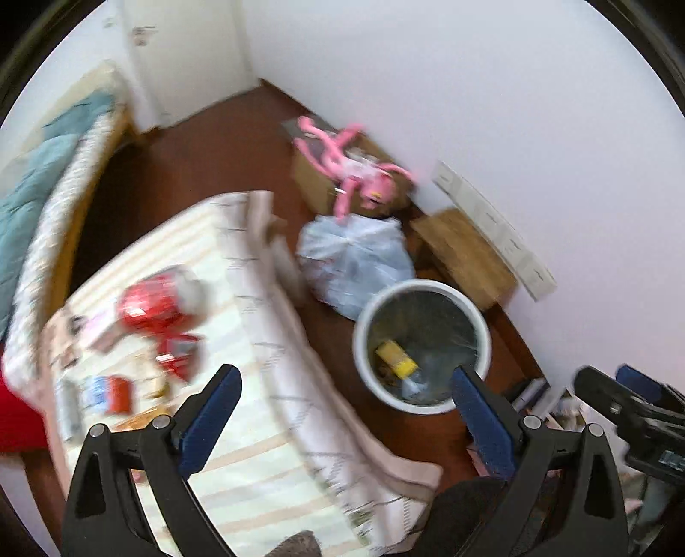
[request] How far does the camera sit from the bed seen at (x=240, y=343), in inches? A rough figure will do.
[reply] around 11in
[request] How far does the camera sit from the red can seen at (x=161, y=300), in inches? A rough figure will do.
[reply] around 10in
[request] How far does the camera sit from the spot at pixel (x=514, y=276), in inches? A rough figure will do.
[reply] around 22in
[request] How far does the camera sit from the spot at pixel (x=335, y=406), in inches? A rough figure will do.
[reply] around 13in
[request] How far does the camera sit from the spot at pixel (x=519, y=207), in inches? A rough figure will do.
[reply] around 18in
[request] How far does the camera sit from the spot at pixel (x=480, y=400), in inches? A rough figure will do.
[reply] around 3in
